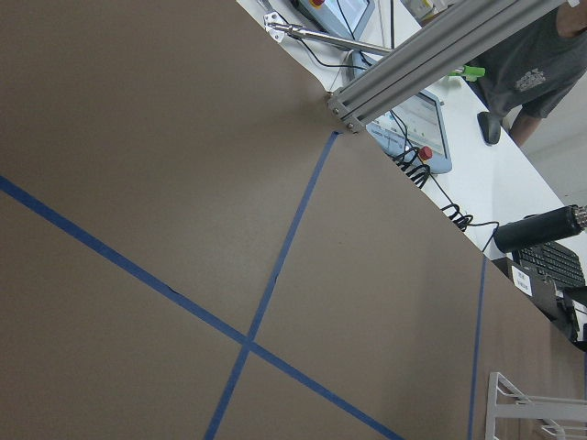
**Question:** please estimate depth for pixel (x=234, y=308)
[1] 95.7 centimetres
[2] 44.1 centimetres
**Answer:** [2] 44.1 centimetres

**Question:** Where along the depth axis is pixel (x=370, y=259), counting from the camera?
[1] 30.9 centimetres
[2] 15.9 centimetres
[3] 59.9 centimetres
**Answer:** [3] 59.9 centimetres

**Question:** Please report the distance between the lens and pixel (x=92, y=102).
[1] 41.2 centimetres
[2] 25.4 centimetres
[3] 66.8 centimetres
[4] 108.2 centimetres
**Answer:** [1] 41.2 centimetres

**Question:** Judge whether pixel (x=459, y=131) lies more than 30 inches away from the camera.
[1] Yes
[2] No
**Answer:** [1] Yes

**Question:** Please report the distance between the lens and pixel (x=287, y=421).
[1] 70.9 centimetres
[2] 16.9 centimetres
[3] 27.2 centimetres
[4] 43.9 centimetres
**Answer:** [4] 43.9 centimetres

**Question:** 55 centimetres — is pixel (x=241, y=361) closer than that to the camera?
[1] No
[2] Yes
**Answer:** [2] Yes

